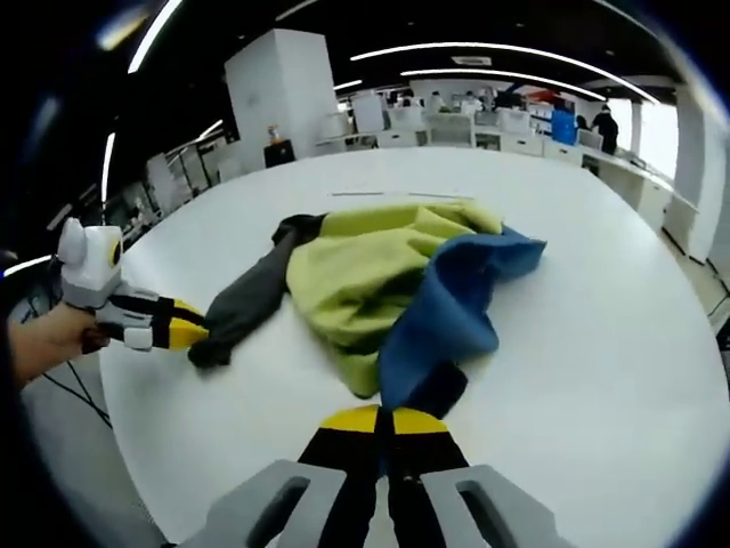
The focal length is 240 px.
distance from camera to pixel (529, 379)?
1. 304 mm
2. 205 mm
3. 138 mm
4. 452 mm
3. 138 mm
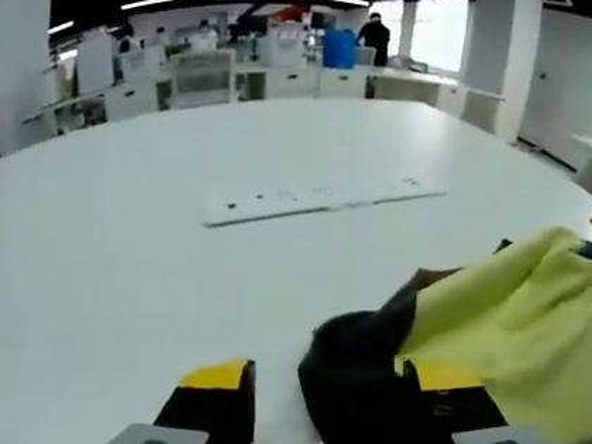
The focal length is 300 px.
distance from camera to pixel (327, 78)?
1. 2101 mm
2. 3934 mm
1. 2101 mm
